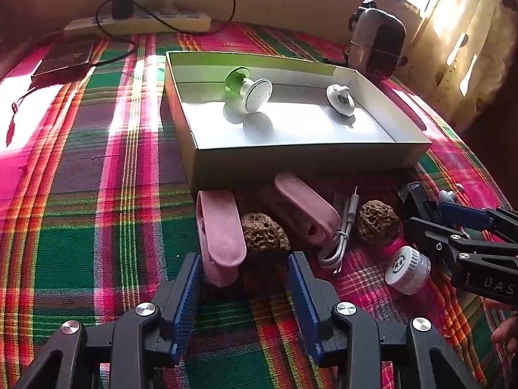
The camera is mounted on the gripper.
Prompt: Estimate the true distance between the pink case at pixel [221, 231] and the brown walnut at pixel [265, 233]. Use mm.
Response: 22

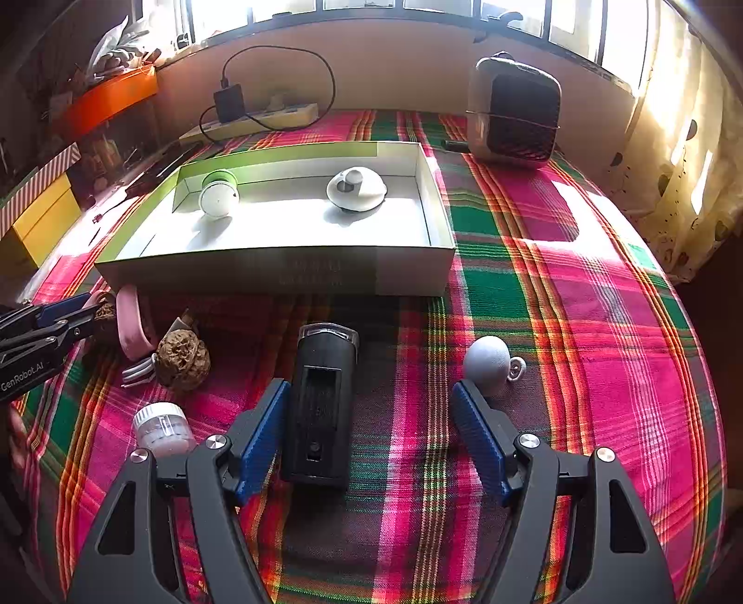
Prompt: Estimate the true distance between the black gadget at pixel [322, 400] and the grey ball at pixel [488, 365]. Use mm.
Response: 67

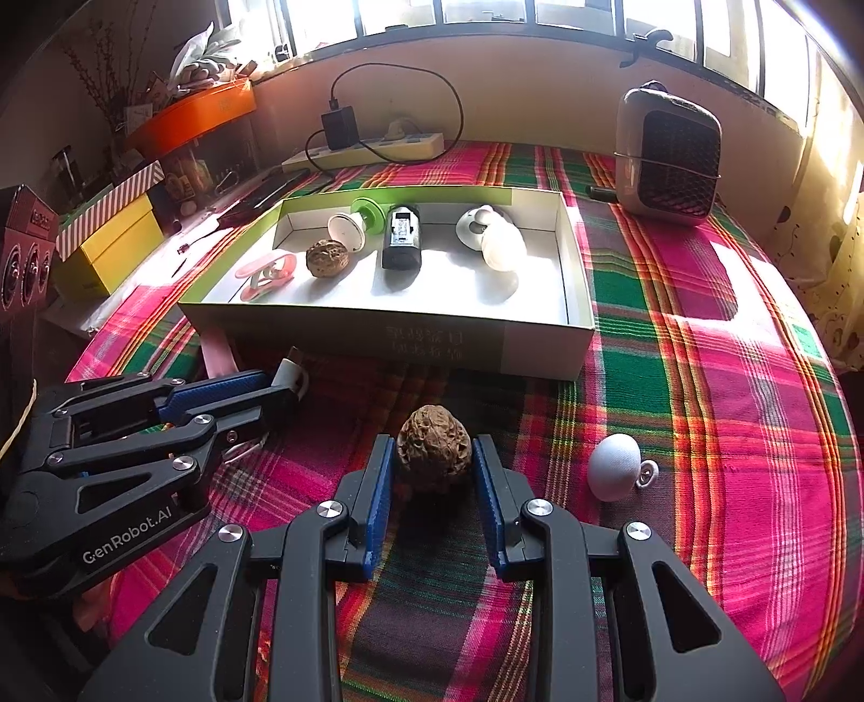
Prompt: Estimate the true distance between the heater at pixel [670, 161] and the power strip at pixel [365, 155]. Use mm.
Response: 388

